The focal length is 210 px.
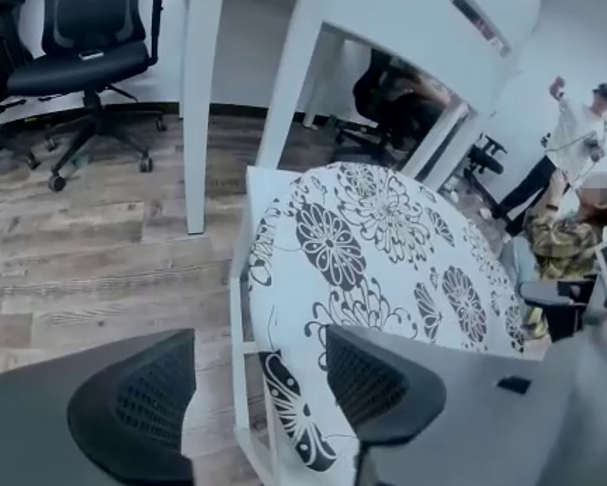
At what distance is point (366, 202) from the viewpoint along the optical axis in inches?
10.61

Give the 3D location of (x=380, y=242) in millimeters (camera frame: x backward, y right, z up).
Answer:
(-247, 89, 0)

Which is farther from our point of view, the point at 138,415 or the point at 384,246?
the point at 384,246

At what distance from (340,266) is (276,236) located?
6.9 centimetres

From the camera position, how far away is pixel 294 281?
6.92 inches

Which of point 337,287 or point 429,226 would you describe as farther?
point 429,226

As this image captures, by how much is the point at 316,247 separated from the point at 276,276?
0.171ft

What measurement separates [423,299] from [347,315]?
107 mm

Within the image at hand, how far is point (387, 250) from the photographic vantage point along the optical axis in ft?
0.803

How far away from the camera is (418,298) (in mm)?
227

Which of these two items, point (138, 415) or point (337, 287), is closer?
point (138, 415)

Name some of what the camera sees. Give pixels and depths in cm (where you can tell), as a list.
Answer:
- white desk leg (204, 72)
- cushion (380, 242): 24.7 cm

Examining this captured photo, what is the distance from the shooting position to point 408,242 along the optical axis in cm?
26.7

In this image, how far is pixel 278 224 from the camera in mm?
195

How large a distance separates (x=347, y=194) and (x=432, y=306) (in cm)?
16.6

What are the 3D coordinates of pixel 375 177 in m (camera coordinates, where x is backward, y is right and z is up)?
(-0.301, 0.107, 0.094)

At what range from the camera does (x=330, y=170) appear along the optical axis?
0.262m

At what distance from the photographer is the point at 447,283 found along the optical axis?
0.843ft
